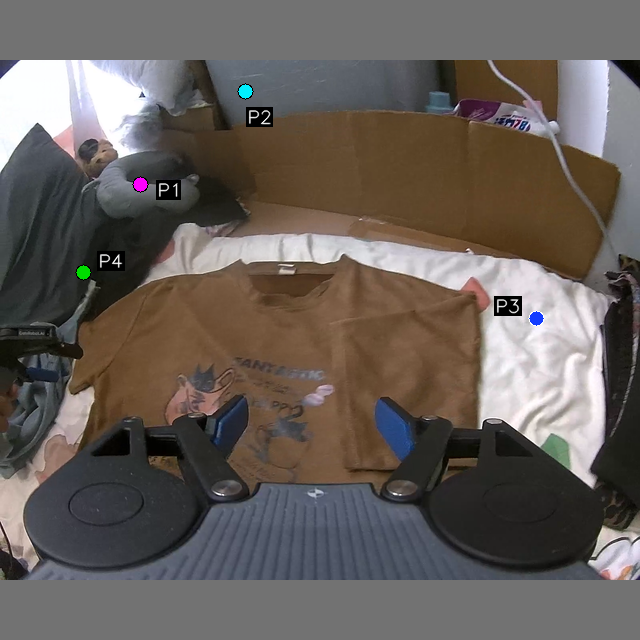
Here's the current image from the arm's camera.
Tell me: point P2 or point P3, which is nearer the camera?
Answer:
Point P3.
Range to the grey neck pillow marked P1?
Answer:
About 53.6 cm.
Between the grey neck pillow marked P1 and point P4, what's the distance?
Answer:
About 25.8 cm.
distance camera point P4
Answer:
About 56.3 cm.
